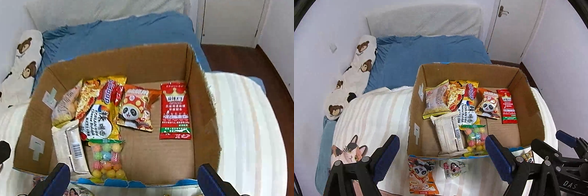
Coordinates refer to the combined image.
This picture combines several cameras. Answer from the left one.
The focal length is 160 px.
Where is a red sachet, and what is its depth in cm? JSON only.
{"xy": [175, 110], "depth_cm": 32.0}
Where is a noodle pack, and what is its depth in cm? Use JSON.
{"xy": [102, 109], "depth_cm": 32.4}
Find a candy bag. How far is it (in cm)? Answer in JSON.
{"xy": [106, 159], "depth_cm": 28.8}
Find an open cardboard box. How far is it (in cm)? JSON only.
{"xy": [201, 109], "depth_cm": 25.4}
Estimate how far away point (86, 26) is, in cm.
127.4
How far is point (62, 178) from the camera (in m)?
0.093
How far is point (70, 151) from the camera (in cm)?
27.8
